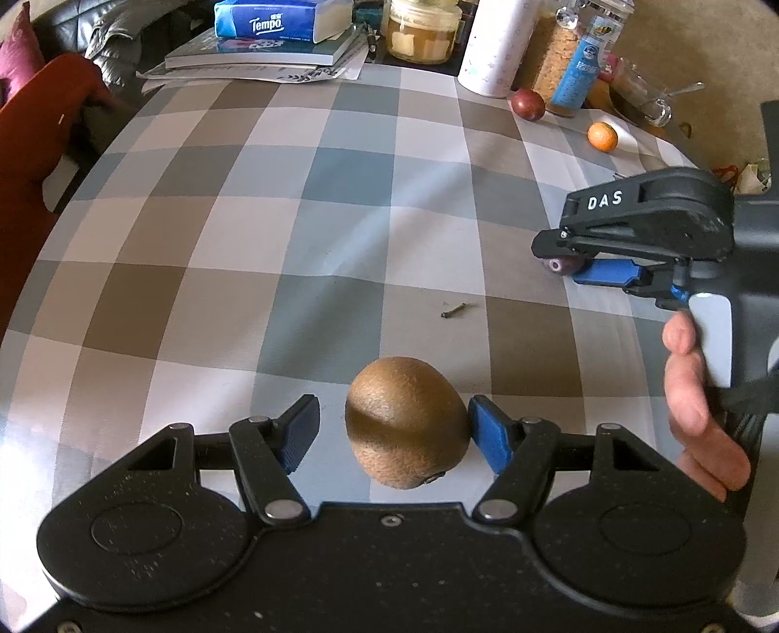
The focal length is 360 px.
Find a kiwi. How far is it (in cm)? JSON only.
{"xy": [407, 420], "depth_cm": 12.0}
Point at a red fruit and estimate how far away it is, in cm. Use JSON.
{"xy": [528, 104], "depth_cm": 32.3}
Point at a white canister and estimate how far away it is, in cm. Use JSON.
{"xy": [504, 25], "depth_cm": 27.5}
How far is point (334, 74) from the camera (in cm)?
33.5
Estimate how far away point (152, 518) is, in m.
0.048
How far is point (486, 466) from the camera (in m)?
0.176
